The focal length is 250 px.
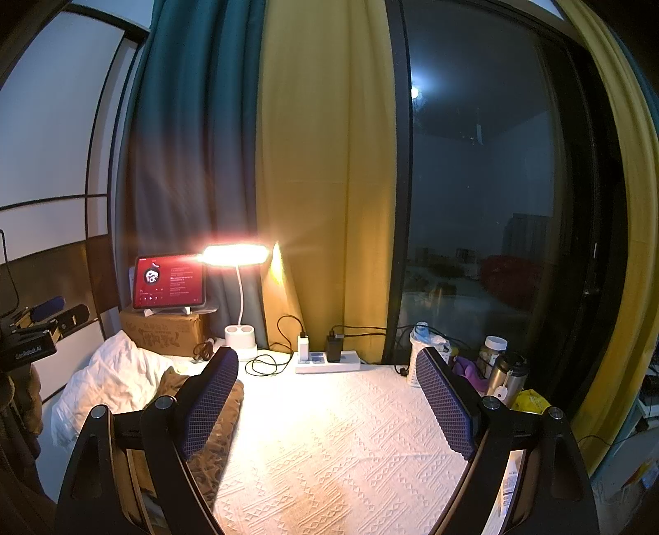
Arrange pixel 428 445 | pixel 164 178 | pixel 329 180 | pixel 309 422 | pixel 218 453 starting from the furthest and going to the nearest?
pixel 164 178, pixel 329 180, pixel 309 422, pixel 428 445, pixel 218 453

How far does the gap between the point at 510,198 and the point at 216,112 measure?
847mm

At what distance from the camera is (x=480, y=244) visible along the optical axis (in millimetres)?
622

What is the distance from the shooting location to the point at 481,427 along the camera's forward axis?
0.063 metres

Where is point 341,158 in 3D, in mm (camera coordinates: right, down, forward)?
(30, -283, 533)

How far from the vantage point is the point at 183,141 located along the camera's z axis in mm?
561

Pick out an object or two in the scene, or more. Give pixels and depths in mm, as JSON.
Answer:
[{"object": "white textured table cover", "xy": [350, 431], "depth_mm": 461}]

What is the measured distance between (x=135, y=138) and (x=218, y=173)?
40.5cm

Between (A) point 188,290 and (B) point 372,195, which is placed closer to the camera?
(B) point 372,195

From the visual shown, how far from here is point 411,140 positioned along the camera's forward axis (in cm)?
56.6

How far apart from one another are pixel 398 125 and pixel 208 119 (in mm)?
499

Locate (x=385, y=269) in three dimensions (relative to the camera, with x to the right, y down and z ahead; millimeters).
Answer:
(128, -27, 562)

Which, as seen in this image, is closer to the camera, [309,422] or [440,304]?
[309,422]

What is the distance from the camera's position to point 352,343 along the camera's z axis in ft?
2.345

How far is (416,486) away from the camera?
1.036 feet

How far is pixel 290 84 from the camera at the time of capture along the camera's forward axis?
0.445 m

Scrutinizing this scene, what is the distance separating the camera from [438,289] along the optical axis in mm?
657

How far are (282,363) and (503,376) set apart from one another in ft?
1.861
